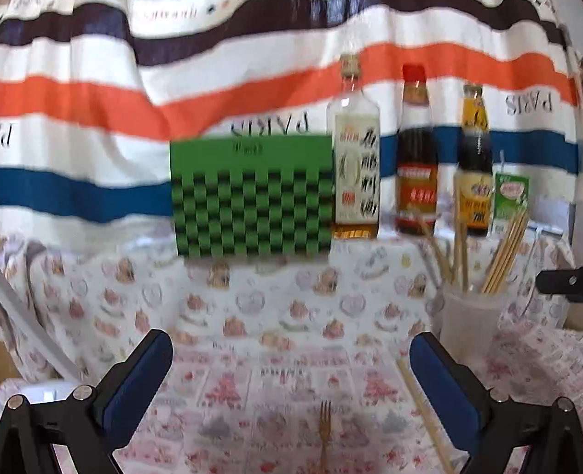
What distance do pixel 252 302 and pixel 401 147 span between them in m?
0.289

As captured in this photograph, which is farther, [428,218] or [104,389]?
[428,218]

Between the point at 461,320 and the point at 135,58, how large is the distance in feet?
1.822

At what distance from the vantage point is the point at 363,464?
0.175 meters

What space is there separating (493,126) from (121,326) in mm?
676

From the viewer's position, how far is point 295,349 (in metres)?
0.362

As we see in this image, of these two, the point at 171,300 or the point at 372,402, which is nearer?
the point at 372,402

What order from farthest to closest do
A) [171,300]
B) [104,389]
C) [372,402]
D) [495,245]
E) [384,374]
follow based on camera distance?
[495,245]
[171,300]
[384,374]
[372,402]
[104,389]

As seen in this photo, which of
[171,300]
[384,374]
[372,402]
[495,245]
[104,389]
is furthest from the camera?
[495,245]

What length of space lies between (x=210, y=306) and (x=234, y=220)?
120 millimetres

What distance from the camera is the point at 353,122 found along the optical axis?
0.329 metres

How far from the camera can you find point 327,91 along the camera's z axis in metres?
0.397

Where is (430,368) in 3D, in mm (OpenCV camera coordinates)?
(49, 46, 83)

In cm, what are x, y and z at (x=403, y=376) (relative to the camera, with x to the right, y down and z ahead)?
(13.6, 16.6, 29.2)

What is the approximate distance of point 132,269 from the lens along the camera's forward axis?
321mm

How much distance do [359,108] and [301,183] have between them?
138 mm

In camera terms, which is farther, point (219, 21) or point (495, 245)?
point (495, 245)

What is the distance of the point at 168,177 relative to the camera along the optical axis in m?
0.359

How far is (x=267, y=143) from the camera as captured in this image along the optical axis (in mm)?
277

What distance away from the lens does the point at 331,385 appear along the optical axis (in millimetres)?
288

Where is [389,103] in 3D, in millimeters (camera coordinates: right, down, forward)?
(138, -191, 354)

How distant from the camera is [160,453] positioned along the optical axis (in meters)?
0.178

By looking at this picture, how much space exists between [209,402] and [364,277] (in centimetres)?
23.8
